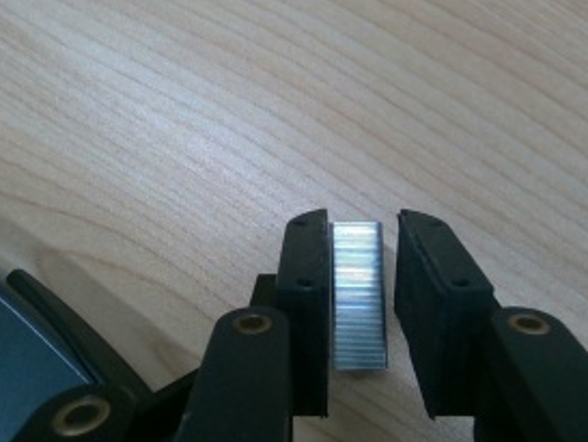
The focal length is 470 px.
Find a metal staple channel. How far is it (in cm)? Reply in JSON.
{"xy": [358, 343], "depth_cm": 8.9}
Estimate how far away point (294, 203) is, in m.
0.125
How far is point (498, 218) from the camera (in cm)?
12.6
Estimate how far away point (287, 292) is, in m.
0.074
